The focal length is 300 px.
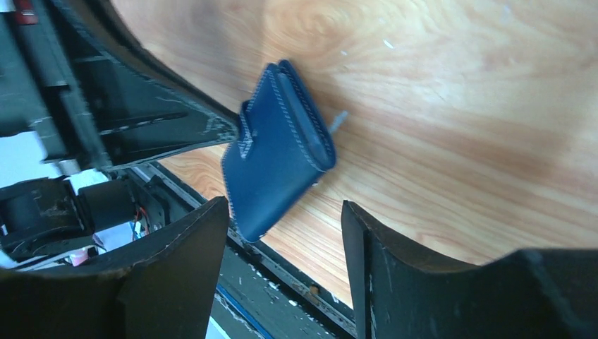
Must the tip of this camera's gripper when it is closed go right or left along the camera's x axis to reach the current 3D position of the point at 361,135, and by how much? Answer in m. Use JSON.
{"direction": "right", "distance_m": 0.041}

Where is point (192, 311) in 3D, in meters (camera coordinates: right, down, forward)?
(-0.033, 0.046, 0.097)

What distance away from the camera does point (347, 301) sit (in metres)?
0.198

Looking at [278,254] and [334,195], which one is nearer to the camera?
[334,195]

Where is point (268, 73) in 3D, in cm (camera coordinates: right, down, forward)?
(-1.6, -5.4, 17.3)

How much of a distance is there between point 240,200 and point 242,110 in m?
0.060

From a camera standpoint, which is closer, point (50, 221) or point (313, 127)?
point (313, 127)

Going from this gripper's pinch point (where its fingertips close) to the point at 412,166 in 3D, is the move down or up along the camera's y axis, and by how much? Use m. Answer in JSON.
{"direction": "up", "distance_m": 0.019}

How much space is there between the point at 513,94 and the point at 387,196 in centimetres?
7.2

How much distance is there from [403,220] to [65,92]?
7.38 inches

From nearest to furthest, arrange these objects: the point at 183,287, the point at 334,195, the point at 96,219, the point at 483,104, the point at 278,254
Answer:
the point at 183,287
the point at 483,104
the point at 334,195
the point at 278,254
the point at 96,219

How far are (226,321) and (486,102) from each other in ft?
1.048

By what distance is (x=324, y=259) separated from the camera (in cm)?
20.4

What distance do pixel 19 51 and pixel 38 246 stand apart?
27.3 centimetres

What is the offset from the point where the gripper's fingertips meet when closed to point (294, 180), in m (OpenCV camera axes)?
(0.005, -0.011, 0.012)

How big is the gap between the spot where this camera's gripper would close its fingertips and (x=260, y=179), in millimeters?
40

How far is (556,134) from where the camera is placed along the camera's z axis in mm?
107

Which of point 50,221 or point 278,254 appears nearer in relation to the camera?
point 278,254

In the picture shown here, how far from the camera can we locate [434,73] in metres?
0.130

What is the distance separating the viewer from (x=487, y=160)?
0.405 feet

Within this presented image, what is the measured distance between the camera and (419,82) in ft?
0.441

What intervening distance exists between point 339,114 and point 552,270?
0.141m

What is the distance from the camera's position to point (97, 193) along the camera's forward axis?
381 millimetres

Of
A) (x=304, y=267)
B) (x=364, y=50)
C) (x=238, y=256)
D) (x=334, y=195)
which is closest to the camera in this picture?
(x=364, y=50)

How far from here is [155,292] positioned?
7.2 cm

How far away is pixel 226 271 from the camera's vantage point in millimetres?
307

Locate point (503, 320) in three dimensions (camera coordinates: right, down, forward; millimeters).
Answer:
(26, 19, 38)
